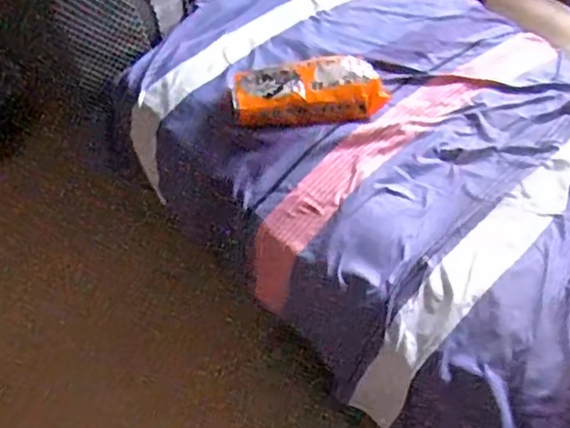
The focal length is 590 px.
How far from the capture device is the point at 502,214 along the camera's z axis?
1.119m

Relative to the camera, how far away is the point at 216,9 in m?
1.493

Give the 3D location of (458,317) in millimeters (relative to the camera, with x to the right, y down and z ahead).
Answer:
(293, 175, 1000)

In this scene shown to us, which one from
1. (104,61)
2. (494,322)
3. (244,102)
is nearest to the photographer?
(494,322)

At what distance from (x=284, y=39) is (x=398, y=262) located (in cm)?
66.2

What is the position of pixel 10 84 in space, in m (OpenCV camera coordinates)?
(-0.573, -0.270, 1.237)

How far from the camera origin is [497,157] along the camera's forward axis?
1.240m

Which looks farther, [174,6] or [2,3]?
[174,6]

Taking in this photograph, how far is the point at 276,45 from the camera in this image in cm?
142.5

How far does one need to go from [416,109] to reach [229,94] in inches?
15.98

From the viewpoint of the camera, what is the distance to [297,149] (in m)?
1.215

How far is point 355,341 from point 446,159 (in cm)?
43.1

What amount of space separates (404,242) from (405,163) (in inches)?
7.67

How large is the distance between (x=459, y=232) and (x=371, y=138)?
0.272m

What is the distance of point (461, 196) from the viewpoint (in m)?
1.152

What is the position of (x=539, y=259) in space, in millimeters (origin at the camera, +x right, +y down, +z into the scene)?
(458, 82, 1066)

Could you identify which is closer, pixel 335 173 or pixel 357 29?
pixel 335 173

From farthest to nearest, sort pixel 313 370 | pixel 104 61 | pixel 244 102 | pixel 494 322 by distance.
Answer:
pixel 104 61, pixel 244 102, pixel 313 370, pixel 494 322

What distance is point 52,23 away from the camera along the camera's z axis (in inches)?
48.41

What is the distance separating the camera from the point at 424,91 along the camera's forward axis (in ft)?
4.344

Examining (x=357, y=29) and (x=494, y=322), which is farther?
(x=357, y=29)

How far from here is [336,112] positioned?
48.86 inches

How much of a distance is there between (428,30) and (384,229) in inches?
24.15
